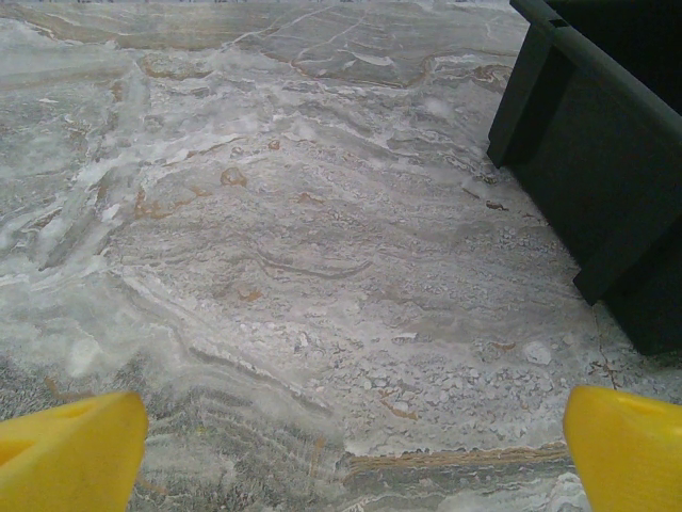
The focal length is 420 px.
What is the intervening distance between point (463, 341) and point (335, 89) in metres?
0.192

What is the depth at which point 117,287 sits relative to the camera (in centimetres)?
17.7

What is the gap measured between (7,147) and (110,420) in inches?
8.69

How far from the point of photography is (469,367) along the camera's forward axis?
0.537 feet

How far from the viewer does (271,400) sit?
0.497 feet

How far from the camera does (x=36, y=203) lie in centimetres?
20.3

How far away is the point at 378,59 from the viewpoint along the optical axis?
308 mm

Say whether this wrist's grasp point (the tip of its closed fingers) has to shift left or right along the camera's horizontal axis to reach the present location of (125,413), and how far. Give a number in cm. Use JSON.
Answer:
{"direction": "left", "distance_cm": 4.7}

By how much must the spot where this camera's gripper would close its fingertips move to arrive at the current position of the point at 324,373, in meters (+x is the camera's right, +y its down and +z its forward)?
(-0.010, 0.009, 0.066)

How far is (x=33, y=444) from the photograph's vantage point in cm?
6.8

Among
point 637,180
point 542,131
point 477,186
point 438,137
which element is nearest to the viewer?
point 637,180

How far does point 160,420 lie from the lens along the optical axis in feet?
0.474

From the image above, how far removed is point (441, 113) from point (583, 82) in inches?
4.19

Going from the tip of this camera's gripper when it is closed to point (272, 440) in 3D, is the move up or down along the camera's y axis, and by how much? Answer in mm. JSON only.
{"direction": "down", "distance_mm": 28}

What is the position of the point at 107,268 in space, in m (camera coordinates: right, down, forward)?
(-0.105, 0.005, 0.182)

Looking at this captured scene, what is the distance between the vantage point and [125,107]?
0.835 ft

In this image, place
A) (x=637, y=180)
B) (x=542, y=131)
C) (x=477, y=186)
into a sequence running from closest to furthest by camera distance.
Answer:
(x=637, y=180), (x=542, y=131), (x=477, y=186)

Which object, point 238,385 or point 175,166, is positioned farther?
point 175,166

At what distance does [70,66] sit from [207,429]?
0.884 feet

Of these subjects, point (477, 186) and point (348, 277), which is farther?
point (477, 186)

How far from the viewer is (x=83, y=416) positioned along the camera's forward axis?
77 millimetres

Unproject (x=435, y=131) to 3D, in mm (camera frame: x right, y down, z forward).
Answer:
(55, -77, 257)

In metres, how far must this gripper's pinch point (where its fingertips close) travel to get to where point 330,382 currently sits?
0.066

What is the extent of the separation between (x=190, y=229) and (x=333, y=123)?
4.39 inches

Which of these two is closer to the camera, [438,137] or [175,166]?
[175,166]

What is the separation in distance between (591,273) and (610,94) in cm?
7.0

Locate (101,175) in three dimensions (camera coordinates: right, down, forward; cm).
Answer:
(-12.8, -4.2, 21.7)
